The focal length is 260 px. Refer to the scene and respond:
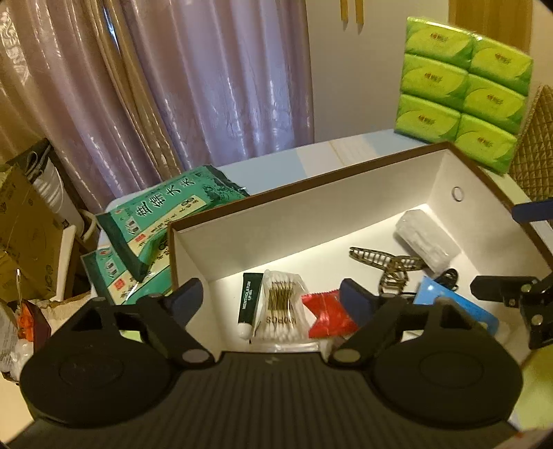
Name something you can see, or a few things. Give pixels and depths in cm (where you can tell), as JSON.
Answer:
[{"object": "green lip balm tube", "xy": [250, 301], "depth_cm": 27.7}, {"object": "red packet", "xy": [327, 314], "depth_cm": 23.3}, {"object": "cotton swab bag", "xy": [282, 307], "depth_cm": 25.3}, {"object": "clear floss pick box", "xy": [427, 240]}]

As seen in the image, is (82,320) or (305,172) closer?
(82,320)

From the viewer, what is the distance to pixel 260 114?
125.5cm

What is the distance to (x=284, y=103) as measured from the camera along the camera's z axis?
123.9 cm

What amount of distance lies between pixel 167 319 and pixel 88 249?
1313mm

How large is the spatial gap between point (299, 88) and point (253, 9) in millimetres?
486

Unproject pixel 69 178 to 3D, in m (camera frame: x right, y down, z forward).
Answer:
(-1.111, -0.229, 1.084)

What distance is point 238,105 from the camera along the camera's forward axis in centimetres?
119.5

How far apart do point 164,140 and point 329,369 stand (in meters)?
1.269

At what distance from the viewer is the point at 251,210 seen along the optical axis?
0.792 feet

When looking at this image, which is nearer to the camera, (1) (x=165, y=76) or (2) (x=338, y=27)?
(2) (x=338, y=27)

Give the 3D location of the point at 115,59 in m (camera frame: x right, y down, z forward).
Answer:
(-0.672, -0.689, 0.795)

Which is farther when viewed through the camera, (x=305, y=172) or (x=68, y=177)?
(x=68, y=177)

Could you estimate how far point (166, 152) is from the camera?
1178 mm

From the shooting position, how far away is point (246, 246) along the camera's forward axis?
0.279 m

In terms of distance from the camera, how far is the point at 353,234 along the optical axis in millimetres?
331

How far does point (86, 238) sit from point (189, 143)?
0.738 metres

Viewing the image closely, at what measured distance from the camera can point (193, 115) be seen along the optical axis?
119.0 centimetres
